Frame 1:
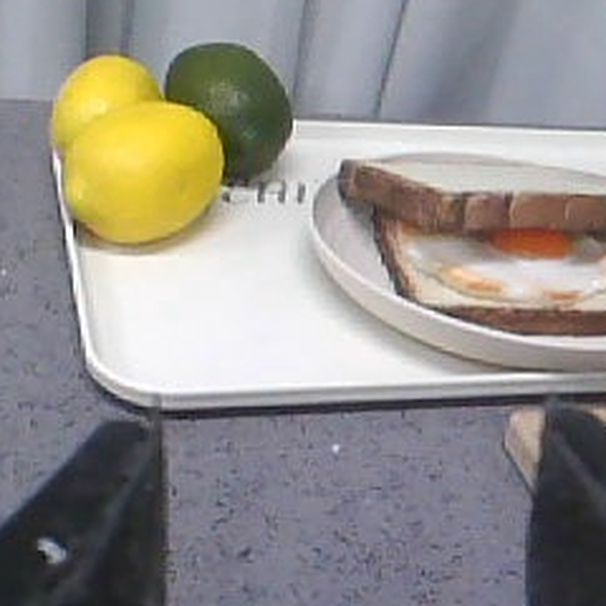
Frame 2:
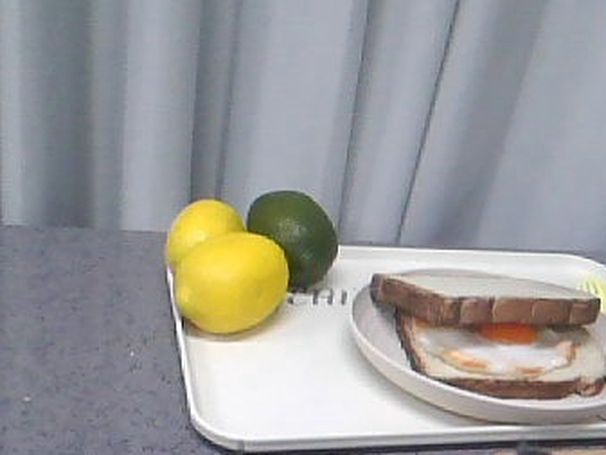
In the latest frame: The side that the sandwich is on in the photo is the right.
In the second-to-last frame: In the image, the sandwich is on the right.
